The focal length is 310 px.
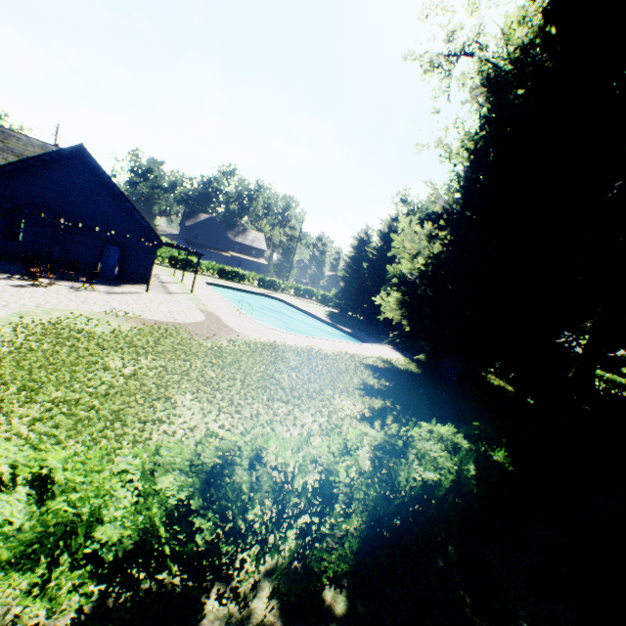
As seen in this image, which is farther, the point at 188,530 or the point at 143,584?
the point at 143,584

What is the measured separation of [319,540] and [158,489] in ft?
6.28

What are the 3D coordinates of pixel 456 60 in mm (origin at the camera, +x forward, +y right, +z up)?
(12961, 5934, 10470)

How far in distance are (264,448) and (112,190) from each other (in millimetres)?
22951

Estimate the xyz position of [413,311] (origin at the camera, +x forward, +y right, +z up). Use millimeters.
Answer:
(17391, 5570, 82)

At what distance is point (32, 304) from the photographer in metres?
12.0

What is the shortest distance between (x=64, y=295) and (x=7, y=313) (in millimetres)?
4140

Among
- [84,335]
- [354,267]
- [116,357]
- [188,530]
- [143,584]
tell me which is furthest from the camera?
[354,267]

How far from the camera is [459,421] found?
12.1m

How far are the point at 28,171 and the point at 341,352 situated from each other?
2123cm

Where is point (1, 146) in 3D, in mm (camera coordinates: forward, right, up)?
(19891, -19797, 10598)

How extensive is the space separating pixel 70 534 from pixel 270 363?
1045 cm

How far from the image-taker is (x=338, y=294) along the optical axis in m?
42.2

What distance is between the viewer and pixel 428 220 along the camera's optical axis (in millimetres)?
52281

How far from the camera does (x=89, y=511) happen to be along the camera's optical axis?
2.46m

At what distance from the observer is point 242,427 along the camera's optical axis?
7527 millimetres

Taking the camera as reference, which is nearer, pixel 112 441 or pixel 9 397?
pixel 112 441

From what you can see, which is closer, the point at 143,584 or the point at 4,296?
the point at 143,584

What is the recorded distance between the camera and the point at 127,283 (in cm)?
2161

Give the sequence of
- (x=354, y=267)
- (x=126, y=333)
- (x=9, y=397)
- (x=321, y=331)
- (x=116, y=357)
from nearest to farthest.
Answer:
1. (x=9, y=397)
2. (x=116, y=357)
3. (x=126, y=333)
4. (x=321, y=331)
5. (x=354, y=267)

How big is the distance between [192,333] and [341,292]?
28.8m

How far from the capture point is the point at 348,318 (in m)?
39.0

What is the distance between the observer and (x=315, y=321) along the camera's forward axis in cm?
3253
